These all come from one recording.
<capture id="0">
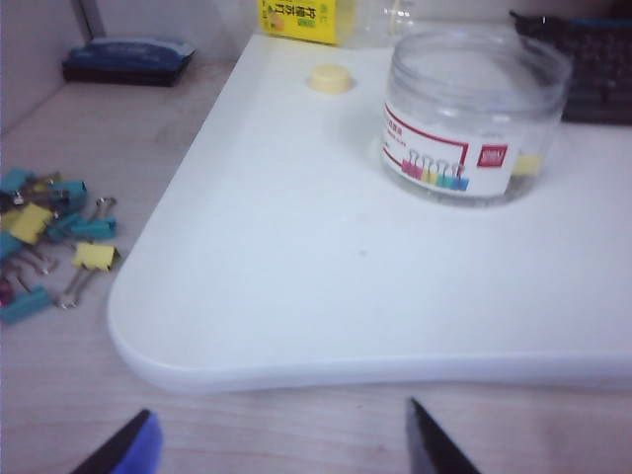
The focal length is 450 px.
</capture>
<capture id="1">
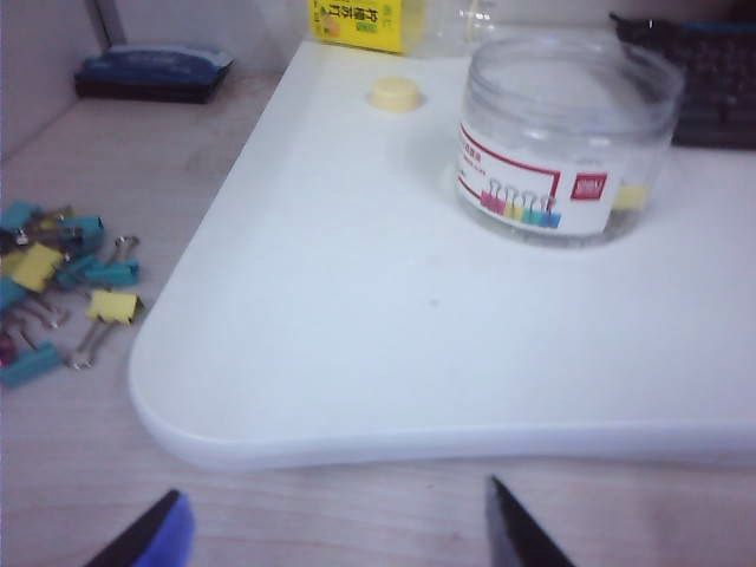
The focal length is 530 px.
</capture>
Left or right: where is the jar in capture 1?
Right.
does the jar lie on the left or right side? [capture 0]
Right.
